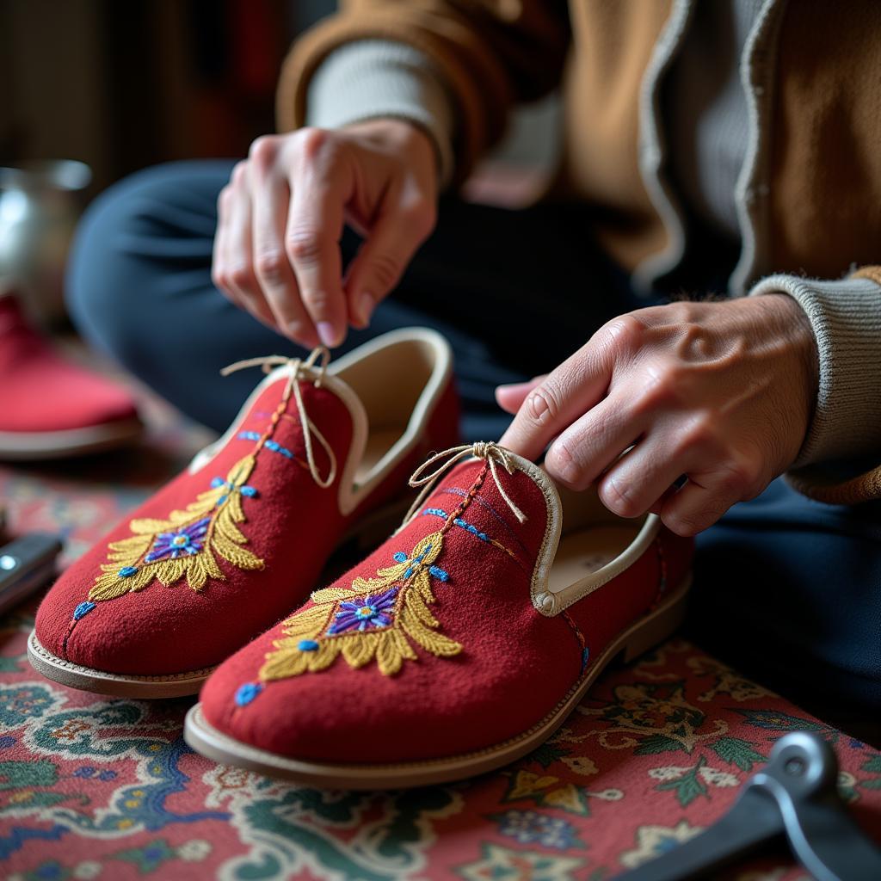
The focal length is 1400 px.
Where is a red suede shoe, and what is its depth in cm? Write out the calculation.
Location: (448, 637)
Edge pixels: (206, 754), (663, 528)
Apparent size = √((663 − 206)² + (754 − 528)²) = 510 px
True size ≈ 19.8 cm
Depth = focal length × true size ÷ apparent size = 1400 × 19.8 ÷ 510 = 54.4 cm
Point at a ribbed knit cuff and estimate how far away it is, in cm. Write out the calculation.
Location: (384, 93)
Edge pixels: (317, 70), (452, 117)
Apparent size = √((452 − 317)² + (117 − 70)²) = 143 px
True size ≈ 8.3 cm
Depth = focal length × true size ÷ apparent size = 1400 × 8.3 ÷ 143 = 81.3 cm
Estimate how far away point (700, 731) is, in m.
0.566
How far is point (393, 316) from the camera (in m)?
0.825
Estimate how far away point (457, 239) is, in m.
0.838
